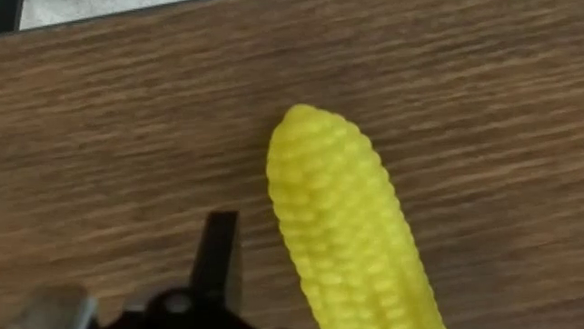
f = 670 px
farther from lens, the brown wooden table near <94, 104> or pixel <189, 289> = the brown wooden table near <94, 104>
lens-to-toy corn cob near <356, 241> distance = 18.7 centimetres
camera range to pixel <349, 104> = 20.5 centimetres
